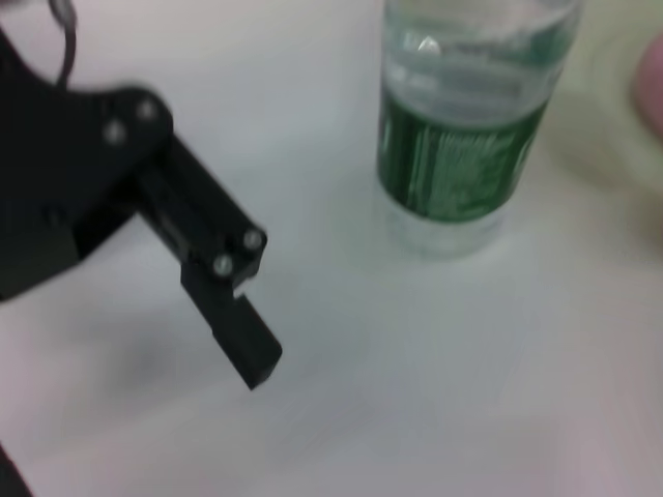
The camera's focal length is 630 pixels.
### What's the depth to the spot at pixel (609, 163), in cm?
29.8

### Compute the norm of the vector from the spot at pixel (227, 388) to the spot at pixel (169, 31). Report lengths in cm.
21.2

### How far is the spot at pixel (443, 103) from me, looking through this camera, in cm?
20.1

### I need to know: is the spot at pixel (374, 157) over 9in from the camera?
yes

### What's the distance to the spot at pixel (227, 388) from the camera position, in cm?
24.9

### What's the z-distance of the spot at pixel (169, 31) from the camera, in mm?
353

